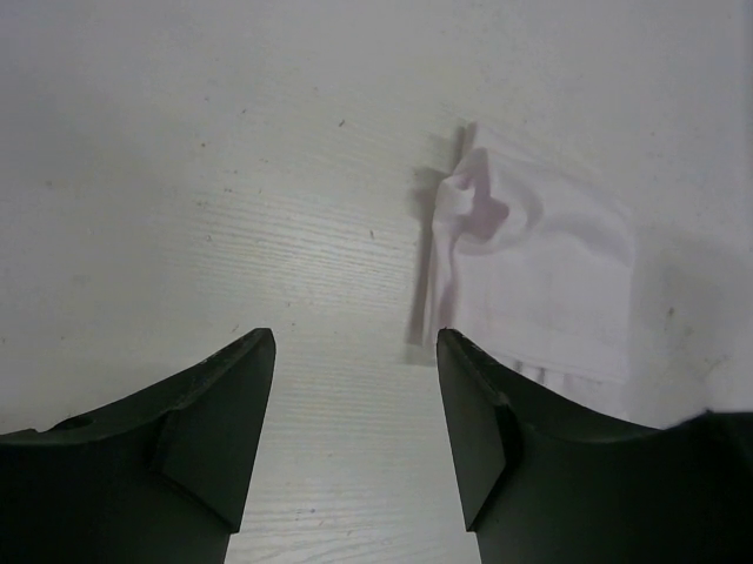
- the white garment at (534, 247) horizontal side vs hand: right
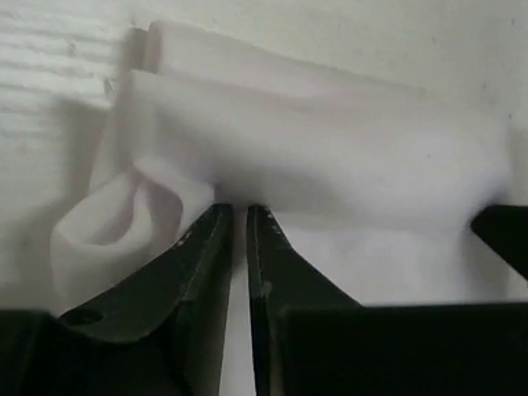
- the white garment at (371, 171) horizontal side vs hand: right
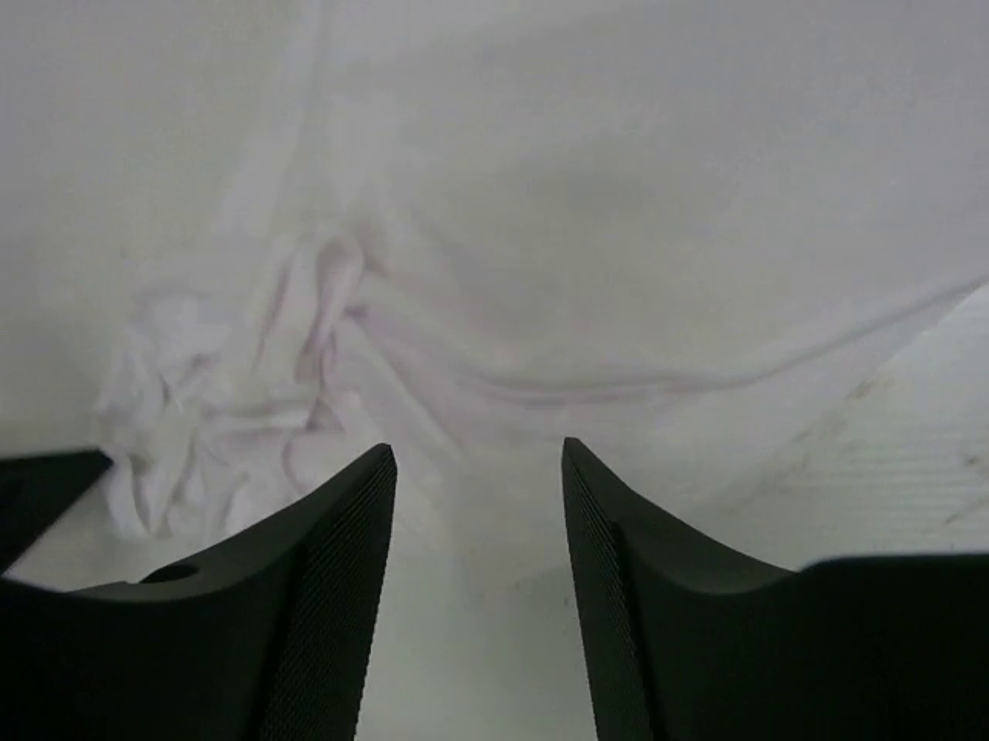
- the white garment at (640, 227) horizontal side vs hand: right
